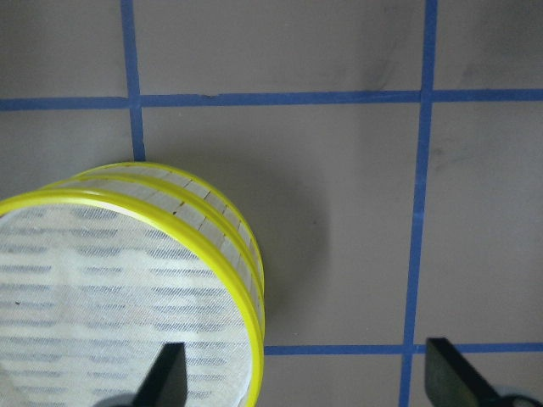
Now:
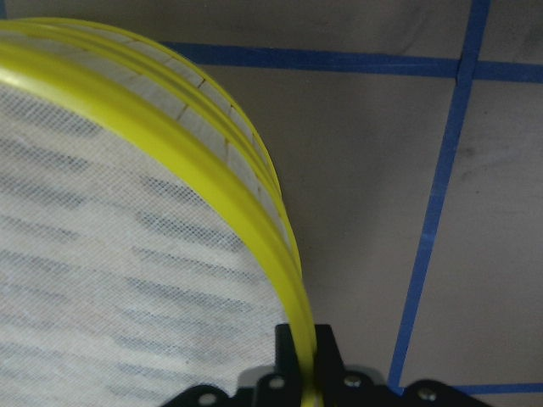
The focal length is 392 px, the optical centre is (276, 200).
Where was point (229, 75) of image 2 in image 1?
[271, 111]
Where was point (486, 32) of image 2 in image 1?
[436, 71]
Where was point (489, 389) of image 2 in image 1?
[492, 348]
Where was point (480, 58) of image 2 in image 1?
[434, 88]
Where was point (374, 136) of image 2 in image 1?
[369, 144]
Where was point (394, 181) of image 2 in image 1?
[387, 175]
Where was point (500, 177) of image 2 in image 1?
[464, 168]
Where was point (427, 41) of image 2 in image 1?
[396, 80]
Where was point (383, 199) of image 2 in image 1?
[380, 189]
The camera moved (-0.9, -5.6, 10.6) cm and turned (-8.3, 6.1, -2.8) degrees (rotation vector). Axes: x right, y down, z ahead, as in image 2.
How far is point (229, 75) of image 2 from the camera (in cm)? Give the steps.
In image 1: (271, 111)
Lens distortion: small
Corrected for the turn = (271, 111) rotated by (8.3, -6.1, 2.8) degrees = (234, 47)
Parallax in y = 47 - 75 = -28 px
Pixels from centre = 47 - 200 = -153 px
Depth = (focal length × move down - pixels from centre × move ahead) / parallax = (392 × (-5.6) - (-153) × 10.6) / (-28) = (-2195.2 - (-1621.8)) / (-28) = -573.4 / (-28) = 20.5 cm
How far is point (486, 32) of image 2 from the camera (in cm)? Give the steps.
In image 1: (436, 71)
Lens distortion: small
Corrected for the turn = (436, 71) rotated by (8.3, -6.1, 2.8) degrees = (404, 18)
Parallax in x = 404 - 486 = -82 px
Pixels from centre = 404 - 276 = 128 px
Depth = (focal length × move right - pixels from centre × move ahead) / parallax = (392 × (-0.9) - 128 × 10.6) / (-82) = (-352.8 - 1356.8) / (-82) = -1709.6 / (-82) = 20.8 cm
